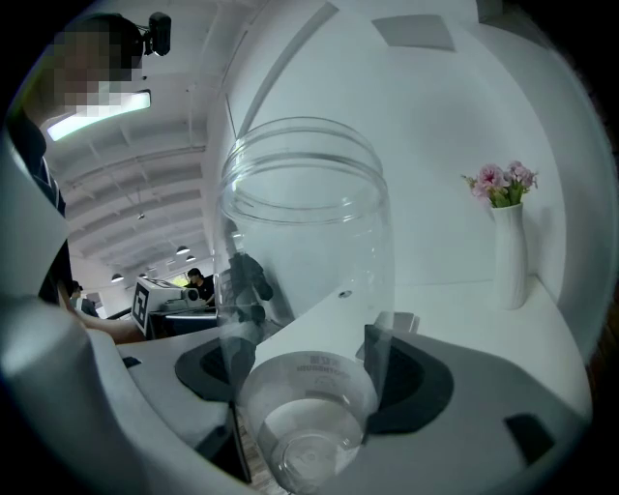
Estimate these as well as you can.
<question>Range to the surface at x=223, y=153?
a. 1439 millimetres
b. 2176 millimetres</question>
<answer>a. 1439 millimetres</answer>
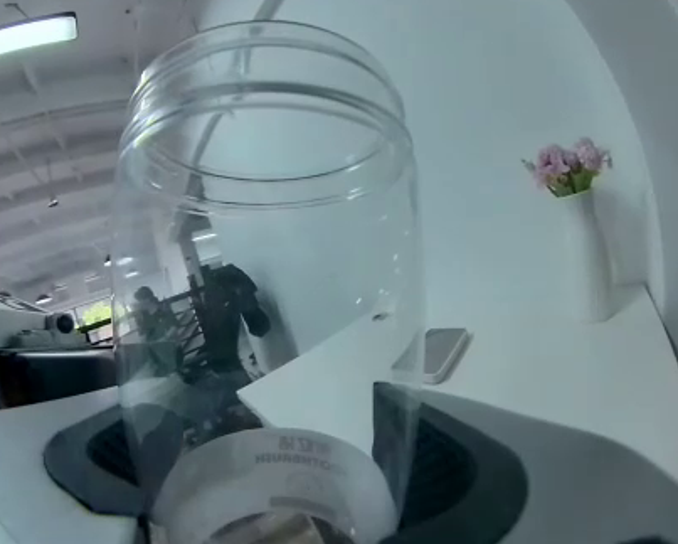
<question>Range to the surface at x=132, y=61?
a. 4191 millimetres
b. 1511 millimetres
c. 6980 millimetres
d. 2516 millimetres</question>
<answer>b. 1511 millimetres</answer>
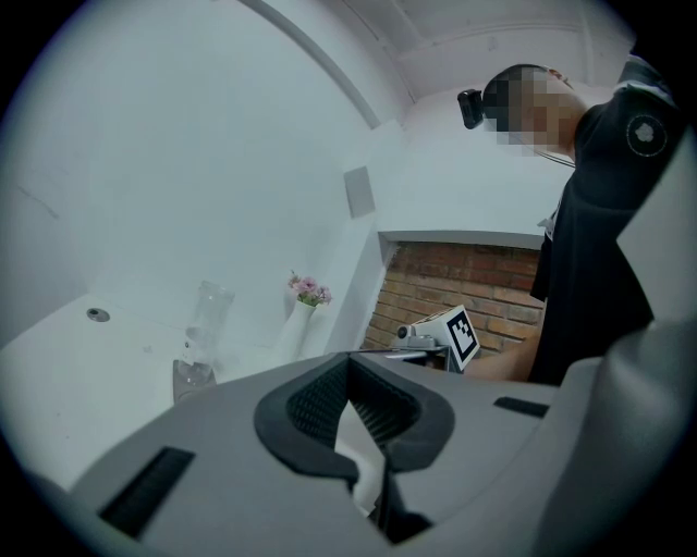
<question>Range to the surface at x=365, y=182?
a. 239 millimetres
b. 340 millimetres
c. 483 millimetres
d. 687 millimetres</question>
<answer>d. 687 millimetres</answer>
